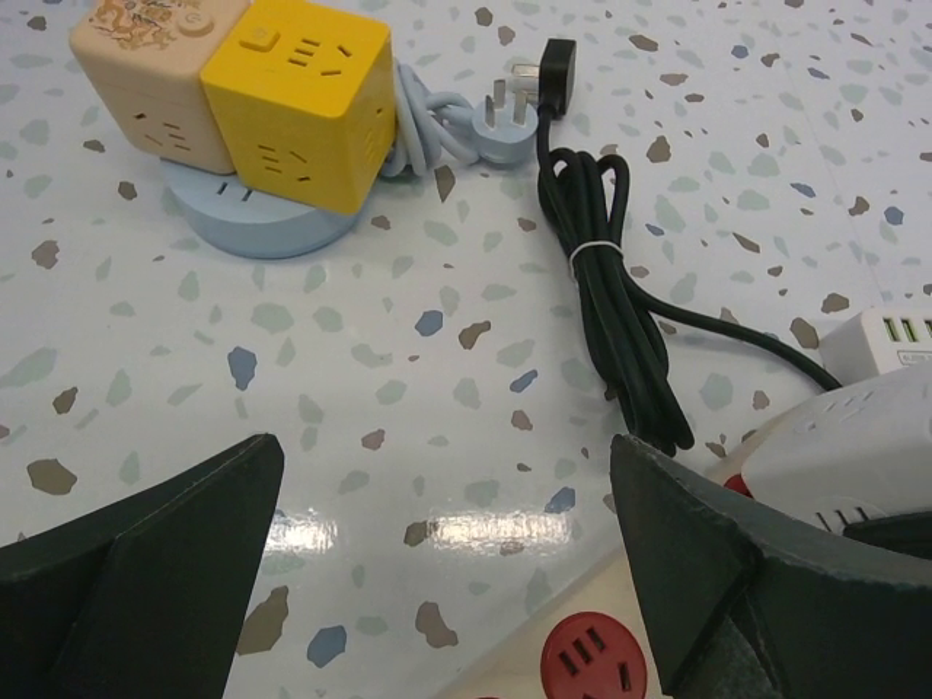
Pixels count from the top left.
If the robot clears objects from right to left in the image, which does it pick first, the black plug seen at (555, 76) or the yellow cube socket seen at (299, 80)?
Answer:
the black plug
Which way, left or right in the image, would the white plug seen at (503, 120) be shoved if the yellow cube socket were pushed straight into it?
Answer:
right
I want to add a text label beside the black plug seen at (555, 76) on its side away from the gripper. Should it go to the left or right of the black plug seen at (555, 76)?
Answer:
right
